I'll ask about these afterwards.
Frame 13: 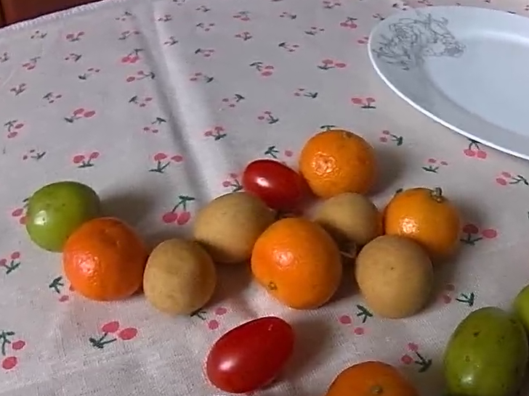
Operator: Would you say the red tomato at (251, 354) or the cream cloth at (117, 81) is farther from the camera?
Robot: the cream cloth
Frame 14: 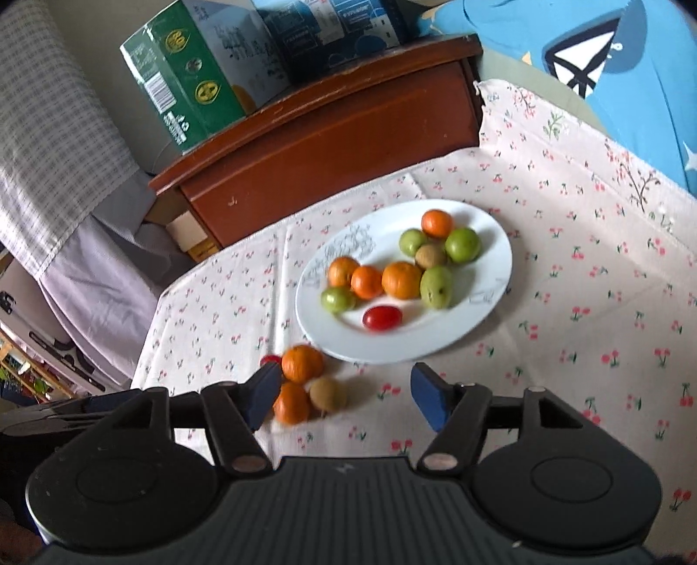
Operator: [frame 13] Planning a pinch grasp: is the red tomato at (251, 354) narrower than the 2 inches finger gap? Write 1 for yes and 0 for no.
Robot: 1
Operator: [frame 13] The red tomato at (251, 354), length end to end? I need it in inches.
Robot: 1.3 inches
